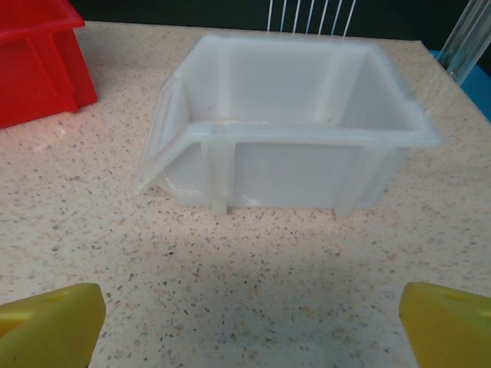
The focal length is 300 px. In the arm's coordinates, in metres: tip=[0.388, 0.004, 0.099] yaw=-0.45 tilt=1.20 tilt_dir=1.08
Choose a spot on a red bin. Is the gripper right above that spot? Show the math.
Red bin: at (44, 80)
Spot straight below the gripper: (237, 363)
Offset right in the picture ≈ -0.168 m
Offset up in the picture ≈ 0.198 m
Picture right, in the arm's axes = (cos(yaw), sin(yaw)) = (cos(-0.45), sin(-0.45)) = (0.900, -0.435)
Picture up, in the arm's axes = (-sin(yaw), cos(yaw)) = (0.435, 0.900)
Move = offset right × picture right + offset up × picture up = -0.168 × (0.900, -0.435) + 0.198 × (0.435, 0.900) = (-0.065, 0.251) m
Target = tip + move = (0.388, 0.004) + (-0.065, 0.251) = (0.323, 0.255) m
Length of the move = √((-0.065)² + 0.251²) = 0.259 m
Lined up (within 0.02 m)? 0.259 ≥ 0.02, so no
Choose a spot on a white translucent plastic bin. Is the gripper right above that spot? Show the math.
White translucent plastic bin: at (312, 115)
Spot straight below the gripper: (237, 363)
Offset right in the picture ≈ 0.069 m
Offset up in the picture ≈ 0.210 m
Picture right, in the arm's axes = (cos(yaw), sin(yaw)) = (cos(-0.45), sin(-0.45)) = (0.900, -0.435)
Picture up, in the arm's axes = (-sin(yaw), cos(yaw)) = (0.435, 0.900)
Move = offset right × picture right + offset up × picture up = 0.069 × (0.900, -0.435) + 0.210 × (0.435, 0.900) = (0.153, 0.159) m
Target = tip + move = (0.388, 0.004) + (0.153, 0.159) = (0.541, 0.163) m
Length of the move = √(0.153² + 0.159²) = 0.221 m
Lined up (within 0.02 m)? 0.221 ≥ 0.02, so no
